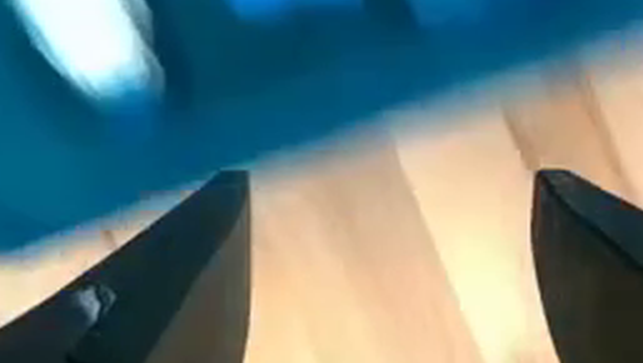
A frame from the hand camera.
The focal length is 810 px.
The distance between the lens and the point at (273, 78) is 22 cm.
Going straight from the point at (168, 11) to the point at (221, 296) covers 15 cm.
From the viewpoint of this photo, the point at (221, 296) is 8 cm away.
